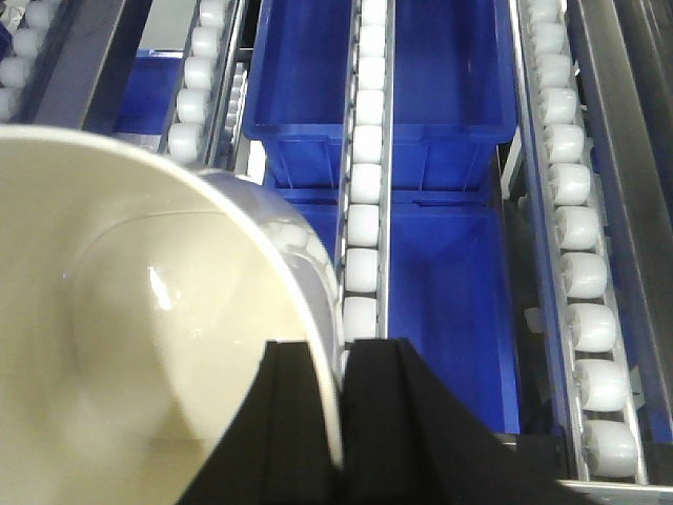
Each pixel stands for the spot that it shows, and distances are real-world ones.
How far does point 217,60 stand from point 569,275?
33.2cm

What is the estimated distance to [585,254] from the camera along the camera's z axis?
355mm

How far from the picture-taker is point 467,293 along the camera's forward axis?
0.868 metres

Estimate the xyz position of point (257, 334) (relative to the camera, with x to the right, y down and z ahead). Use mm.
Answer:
(-26, 32, 172)

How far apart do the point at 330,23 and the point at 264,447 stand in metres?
0.903

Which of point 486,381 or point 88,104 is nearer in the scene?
point 88,104

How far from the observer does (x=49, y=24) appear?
472 mm

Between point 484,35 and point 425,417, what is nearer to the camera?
point 425,417

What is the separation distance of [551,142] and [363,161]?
0.468 feet

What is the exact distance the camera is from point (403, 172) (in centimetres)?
75.2

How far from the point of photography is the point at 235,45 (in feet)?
1.636

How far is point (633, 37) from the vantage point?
42.6 cm

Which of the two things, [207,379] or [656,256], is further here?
[656,256]

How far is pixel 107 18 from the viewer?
43.9cm

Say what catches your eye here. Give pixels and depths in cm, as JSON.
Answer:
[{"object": "white bin", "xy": [136, 347], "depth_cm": 18.0}]

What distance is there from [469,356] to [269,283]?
72.5 cm

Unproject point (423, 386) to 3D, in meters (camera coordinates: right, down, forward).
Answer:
(0.016, 0.027, 0.095)

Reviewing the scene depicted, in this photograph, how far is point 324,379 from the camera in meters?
0.095
